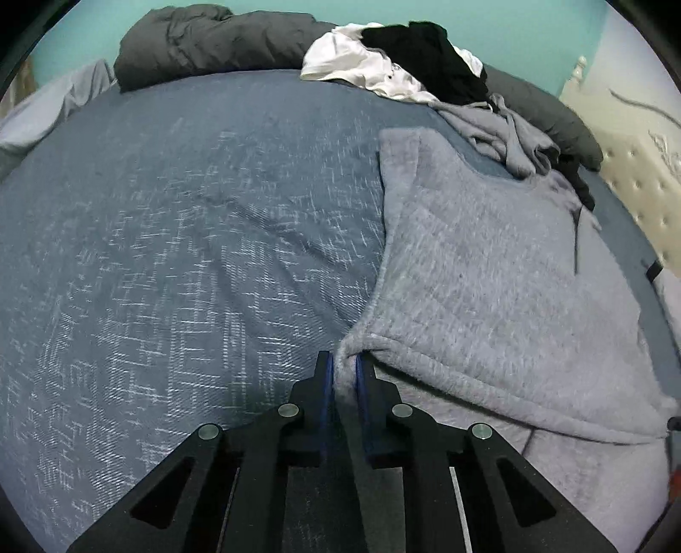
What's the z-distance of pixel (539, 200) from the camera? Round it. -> Close to 0.28m.
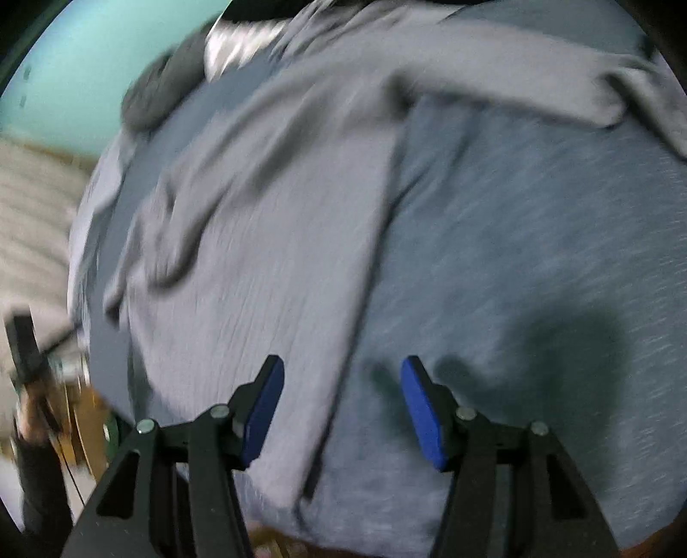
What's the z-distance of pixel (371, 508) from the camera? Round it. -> Close to 0.14m.
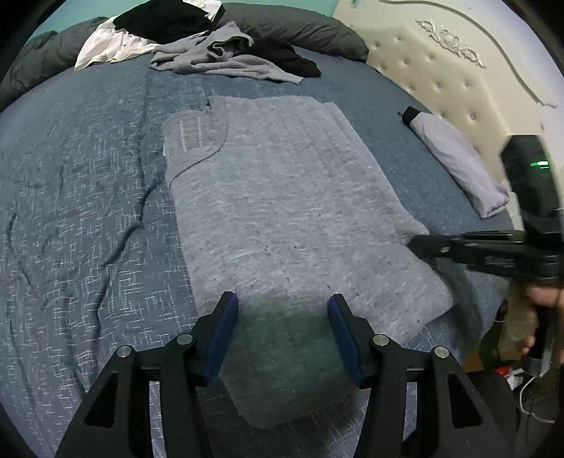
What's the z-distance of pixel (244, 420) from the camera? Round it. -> Close to 0.11m.
